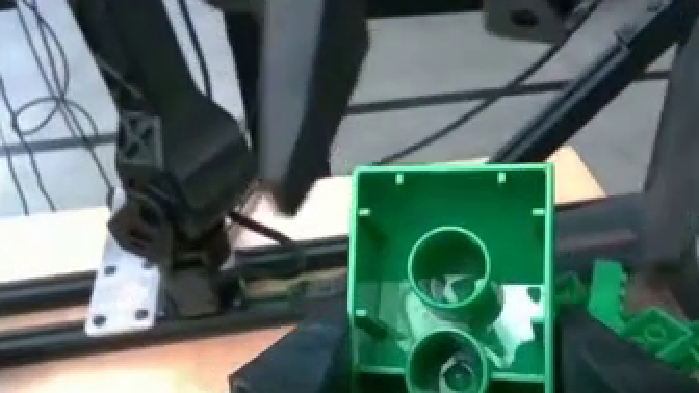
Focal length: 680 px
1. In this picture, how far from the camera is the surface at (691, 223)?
Its depth is about 10.5 cm.
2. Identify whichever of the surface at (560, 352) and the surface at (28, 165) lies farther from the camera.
The surface at (28, 165) is the farther one.
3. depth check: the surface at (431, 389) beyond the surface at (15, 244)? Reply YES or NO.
NO
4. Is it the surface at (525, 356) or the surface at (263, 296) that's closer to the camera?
The surface at (525, 356) is in front.
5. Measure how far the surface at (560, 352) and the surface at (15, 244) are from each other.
My estimate is 61.4 cm.
